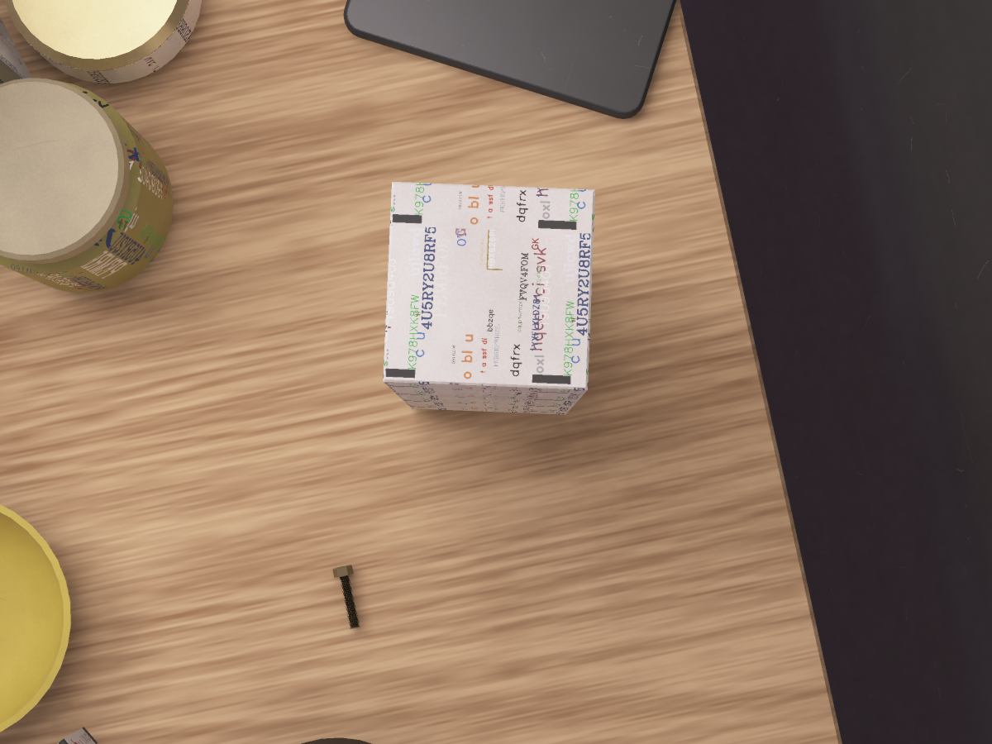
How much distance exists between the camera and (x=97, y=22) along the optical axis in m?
0.79

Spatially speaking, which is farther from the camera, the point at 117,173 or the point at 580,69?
the point at 580,69

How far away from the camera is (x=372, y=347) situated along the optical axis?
81.4 centimetres

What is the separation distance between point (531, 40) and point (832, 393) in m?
0.36

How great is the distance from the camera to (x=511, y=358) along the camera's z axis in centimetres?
60.8

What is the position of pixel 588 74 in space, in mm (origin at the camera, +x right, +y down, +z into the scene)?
(42, -135, 814)

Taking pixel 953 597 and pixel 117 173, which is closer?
pixel 117 173

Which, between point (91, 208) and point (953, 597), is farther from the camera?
point (953, 597)

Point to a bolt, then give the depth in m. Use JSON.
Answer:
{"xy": [347, 593], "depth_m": 0.802}

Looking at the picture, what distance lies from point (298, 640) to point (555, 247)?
0.911ft

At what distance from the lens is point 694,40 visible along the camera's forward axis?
1.31 metres

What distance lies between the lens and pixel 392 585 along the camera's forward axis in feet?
2.65

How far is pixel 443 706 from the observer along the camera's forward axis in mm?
804

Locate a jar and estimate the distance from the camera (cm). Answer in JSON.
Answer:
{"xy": [77, 188], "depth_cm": 71.9}

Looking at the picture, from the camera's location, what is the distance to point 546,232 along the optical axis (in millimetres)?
610

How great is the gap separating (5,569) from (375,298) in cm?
20.6

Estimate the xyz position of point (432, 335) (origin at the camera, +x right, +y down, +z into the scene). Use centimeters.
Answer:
(-2.2, -1.3, 60.8)

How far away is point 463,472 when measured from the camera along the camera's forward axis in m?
0.81

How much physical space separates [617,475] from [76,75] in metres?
0.30
